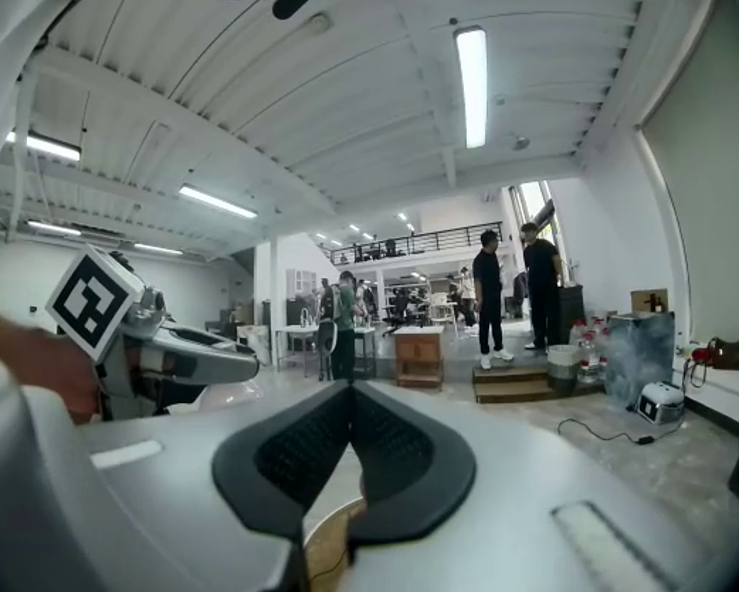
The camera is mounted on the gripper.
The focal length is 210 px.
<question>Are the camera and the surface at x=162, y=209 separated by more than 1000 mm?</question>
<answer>yes</answer>
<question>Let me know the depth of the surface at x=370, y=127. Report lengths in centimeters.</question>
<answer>173.9 cm</answer>
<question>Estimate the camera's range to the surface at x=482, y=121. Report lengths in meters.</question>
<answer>1.316 m</answer>
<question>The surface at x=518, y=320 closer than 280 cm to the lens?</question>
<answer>no</answer>
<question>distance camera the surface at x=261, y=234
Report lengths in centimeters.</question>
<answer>409.6 cm</answer>
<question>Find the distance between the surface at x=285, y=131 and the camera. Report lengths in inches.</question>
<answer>64.6 in</answer>
